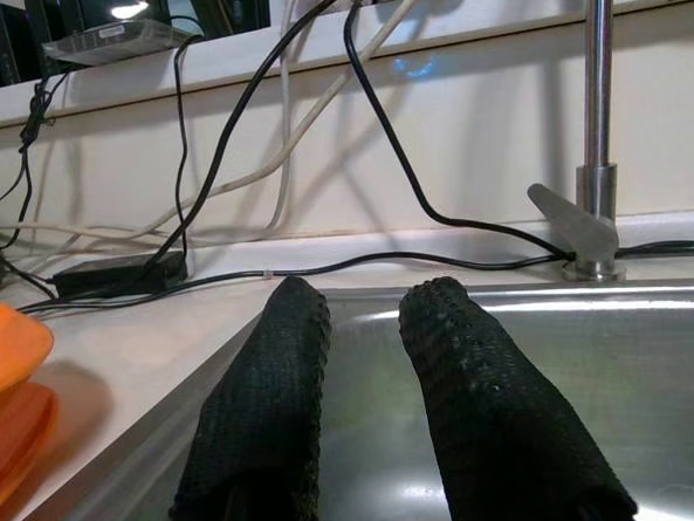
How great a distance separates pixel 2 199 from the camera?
0.585m

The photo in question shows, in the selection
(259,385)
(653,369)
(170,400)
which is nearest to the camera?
(259,385)

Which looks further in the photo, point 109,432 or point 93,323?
point 93,323

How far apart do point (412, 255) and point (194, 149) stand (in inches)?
10.38

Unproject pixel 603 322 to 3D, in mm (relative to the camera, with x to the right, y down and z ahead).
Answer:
(183, 44, 332)

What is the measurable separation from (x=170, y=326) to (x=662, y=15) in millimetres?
474

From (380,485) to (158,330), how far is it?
0.225m

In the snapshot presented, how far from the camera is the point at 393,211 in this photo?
18.48 inches

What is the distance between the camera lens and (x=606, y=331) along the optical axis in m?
0.332

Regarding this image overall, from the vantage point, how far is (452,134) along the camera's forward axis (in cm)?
43.3

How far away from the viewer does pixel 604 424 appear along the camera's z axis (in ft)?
1.125

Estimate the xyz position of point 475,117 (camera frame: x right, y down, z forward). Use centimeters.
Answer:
(11.8, -13.1, 42.4)

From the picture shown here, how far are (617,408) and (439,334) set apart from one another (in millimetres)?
326

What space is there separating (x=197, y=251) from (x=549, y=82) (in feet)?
1.309

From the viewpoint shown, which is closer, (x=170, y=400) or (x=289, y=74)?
(x=170, y=400)

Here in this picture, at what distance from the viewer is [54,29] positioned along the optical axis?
1.824ft

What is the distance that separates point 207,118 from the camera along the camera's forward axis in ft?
1.607

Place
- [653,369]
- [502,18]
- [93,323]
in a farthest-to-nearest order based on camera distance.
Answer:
[93,323], [502,18], [653,369]

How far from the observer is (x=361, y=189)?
471 mm

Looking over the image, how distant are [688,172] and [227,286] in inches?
17.16

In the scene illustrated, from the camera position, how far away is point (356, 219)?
18.97 inches

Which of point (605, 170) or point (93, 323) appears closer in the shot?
point (605, 170)

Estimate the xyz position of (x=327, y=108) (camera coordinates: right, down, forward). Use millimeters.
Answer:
(-20, -150, 453)
